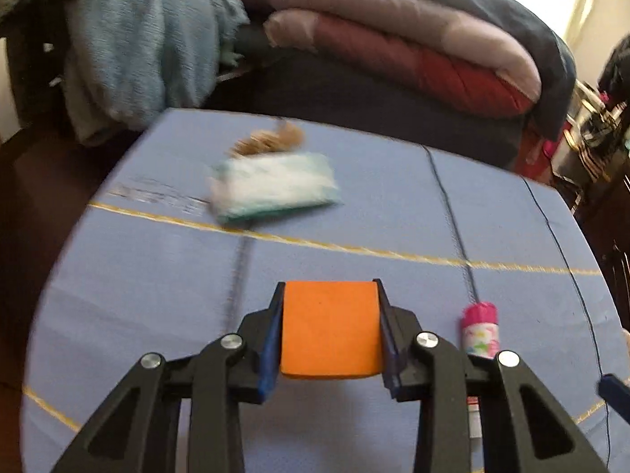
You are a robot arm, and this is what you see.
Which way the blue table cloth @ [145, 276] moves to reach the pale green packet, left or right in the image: right.
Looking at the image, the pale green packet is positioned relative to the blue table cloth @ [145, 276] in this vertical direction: up.
